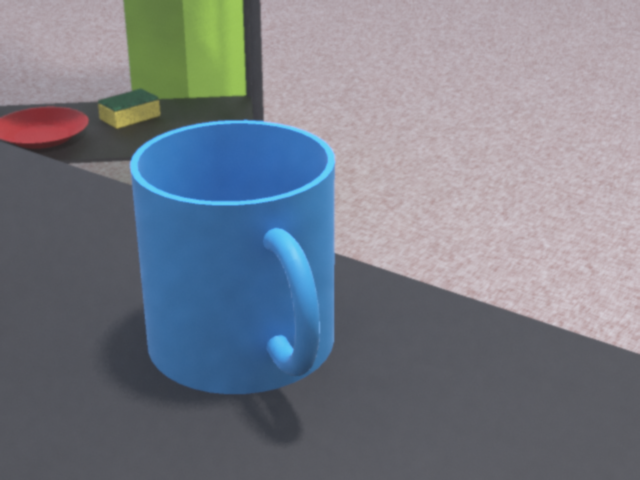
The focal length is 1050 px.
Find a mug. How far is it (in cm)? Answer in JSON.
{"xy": [236, 253], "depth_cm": 43.1}
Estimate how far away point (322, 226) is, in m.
0.451
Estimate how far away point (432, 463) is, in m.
0.425
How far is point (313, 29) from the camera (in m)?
3.132
